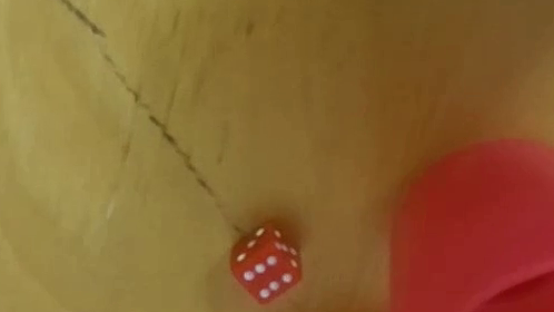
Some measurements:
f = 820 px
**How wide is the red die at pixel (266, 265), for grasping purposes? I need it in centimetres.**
Approximately 1.9 cm.

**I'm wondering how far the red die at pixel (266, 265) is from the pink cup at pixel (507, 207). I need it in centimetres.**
Approximately 7.3 cm.

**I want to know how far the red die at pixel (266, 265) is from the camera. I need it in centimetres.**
Approximately 22.8 cm.

